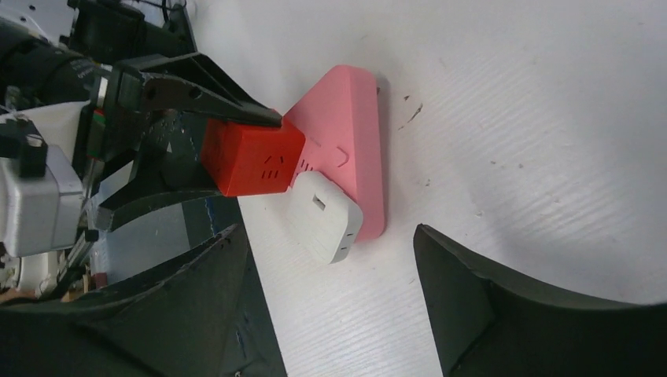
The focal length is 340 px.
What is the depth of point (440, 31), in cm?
25.5
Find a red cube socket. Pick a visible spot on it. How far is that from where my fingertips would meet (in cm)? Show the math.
Where the fingertips would meet: at (331, 232), depth ≈ 14.9 cm
Red cube socket: at (251, 153), depth ≈ 25.6 cm
Forward = object depth − fingertip depth = 25.6 − 14.9 = 10.7 cm
Right of the fingertips ≈ -6.1 cm
Down from the fingertips ≈ -4.6 cm
Straight-line distance = √(forward² + right² + down²) = √(10.7² + (-6.1)² + (-4.6)²) = 13.1 cm
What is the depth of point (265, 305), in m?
0.357
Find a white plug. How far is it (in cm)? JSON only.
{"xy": [325, 216], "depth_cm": 24.9}
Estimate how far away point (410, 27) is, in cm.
27.2
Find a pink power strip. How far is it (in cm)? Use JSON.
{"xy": [334, 113], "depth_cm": 25.3}
